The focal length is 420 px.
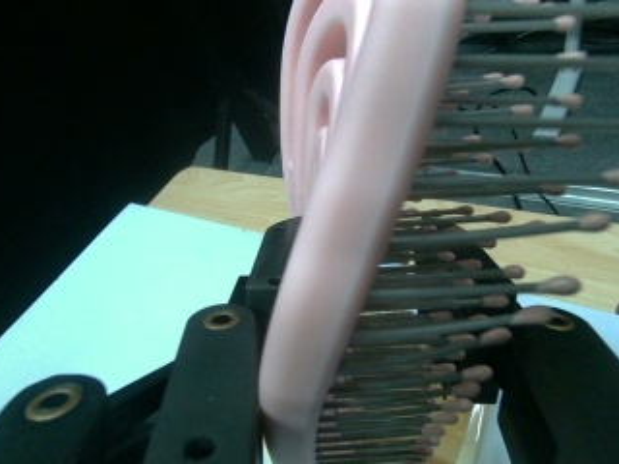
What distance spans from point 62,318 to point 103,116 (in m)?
0.830

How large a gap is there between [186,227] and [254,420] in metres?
0.440

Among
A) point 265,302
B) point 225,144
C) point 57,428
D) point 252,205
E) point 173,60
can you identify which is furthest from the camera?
point 225,144

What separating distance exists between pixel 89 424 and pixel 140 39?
131.7 centimetres

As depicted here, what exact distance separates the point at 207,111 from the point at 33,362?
3.888 feet

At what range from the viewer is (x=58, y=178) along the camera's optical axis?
1.036 meters

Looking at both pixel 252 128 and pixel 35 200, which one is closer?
pixel 35 200

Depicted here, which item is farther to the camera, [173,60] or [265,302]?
[173,60]

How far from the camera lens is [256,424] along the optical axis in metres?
0.054

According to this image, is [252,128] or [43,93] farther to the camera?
[252,128]

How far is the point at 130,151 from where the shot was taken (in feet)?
3.950

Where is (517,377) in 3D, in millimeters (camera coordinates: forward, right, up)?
(64, 32, -23)

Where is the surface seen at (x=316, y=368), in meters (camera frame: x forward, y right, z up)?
(0.056, 0.001, -0.018)

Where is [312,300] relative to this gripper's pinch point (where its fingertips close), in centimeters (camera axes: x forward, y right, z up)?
(-5.9, -1.1, 0.0)

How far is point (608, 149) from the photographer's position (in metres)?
1.145

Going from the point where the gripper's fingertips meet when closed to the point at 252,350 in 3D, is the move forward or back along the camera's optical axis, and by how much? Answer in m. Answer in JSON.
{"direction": "back", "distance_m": 0.045}

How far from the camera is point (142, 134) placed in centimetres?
123.1

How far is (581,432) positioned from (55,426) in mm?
66

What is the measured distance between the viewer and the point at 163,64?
125.0 cm

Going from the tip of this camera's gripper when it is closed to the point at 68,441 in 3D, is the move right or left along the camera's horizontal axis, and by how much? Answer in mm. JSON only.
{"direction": "left", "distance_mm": 41}

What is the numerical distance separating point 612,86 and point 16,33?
1645 mm

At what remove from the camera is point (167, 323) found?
0.387 meters

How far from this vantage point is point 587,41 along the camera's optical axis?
1.490 metres

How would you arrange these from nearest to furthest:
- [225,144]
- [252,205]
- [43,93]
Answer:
[252,205] → [43,93] → [225,144]

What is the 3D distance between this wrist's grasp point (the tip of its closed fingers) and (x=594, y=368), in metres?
0.060

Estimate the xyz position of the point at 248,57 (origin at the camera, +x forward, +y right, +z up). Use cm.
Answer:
(144.9, -20.9, 60.3)

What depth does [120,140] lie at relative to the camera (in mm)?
1172
